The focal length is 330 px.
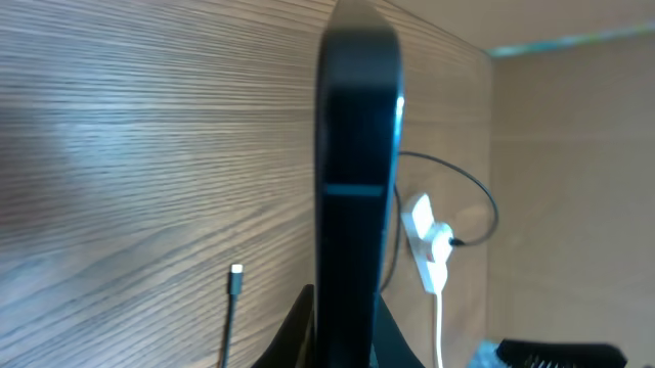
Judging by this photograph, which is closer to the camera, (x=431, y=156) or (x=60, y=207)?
(x=60, y=207)

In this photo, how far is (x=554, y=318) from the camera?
0.850 meters

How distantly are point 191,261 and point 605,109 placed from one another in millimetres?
892

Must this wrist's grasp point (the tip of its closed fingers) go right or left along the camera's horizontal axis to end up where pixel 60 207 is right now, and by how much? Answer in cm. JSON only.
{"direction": "left", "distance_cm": 17.1}

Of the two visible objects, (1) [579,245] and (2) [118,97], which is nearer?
(2) [118,97]

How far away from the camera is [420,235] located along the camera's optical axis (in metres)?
0.548

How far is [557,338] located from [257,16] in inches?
40.18

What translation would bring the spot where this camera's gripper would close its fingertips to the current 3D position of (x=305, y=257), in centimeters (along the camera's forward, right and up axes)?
(28.7, -2.5, -5.0)

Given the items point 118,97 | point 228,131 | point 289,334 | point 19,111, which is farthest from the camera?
point 228,131

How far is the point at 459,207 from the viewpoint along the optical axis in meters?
0.744

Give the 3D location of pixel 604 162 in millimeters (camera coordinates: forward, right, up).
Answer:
(745, 625, 51)

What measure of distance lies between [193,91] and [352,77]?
263 mm

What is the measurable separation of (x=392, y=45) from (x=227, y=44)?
28.5 cm

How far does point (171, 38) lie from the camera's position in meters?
0.256

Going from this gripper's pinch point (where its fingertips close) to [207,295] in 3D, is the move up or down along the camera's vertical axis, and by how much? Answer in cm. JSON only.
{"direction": "down", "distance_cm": 6.5}

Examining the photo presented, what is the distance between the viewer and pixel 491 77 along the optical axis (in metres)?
0.865

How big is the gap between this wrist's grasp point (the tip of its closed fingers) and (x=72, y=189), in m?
0.207

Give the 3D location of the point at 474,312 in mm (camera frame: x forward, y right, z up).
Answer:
(876, 387, -339)

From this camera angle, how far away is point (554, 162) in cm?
80.7

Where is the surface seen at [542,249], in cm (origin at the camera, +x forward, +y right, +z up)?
(84.5, 54.9, -16.7)

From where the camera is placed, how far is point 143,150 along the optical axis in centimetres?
24.6

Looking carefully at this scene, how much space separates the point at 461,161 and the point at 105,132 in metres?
0.674

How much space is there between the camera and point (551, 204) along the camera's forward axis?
82.1 centimetres

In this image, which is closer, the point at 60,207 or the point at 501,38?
the point at 60,207

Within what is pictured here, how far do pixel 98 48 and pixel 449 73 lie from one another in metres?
0.605

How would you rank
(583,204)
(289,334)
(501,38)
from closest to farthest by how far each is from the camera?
(289,334) < (501,38) < (583,204)

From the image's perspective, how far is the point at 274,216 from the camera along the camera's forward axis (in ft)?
1.131
